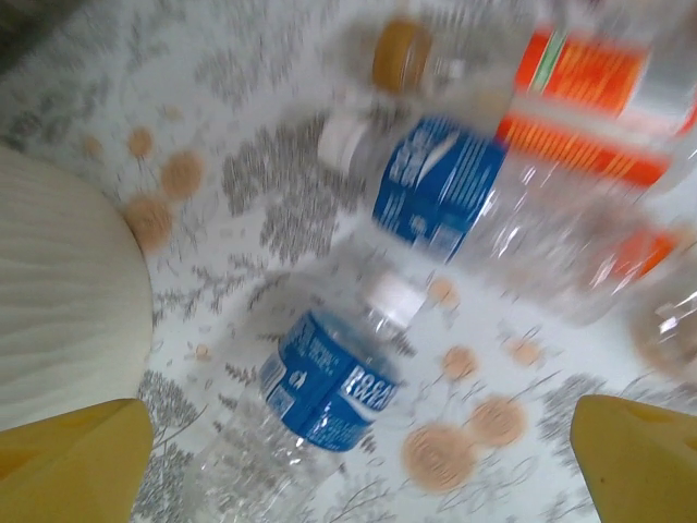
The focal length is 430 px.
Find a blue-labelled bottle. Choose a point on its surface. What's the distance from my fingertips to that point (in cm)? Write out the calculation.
Where the fingertips would meet: at (360, 417), depth ≈ 9.4 cm
Blue-labelled bottle: at (330, 380), depth ≈ 19.5 cm
Ahead = object depth - fingertip depth = 19.5 - 9.4 = 10.1 cm
Right of the fingertips ≈ -1.2 cm
Down from the fingertips ≈ 2.0 cm
Total distance = √(ahead² + right² + down²) = √(10.1² + (-1.2)² + 2.0²) = 10.4 cm
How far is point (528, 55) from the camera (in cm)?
18.9
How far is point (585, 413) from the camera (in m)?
0.09
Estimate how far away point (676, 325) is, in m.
0.23
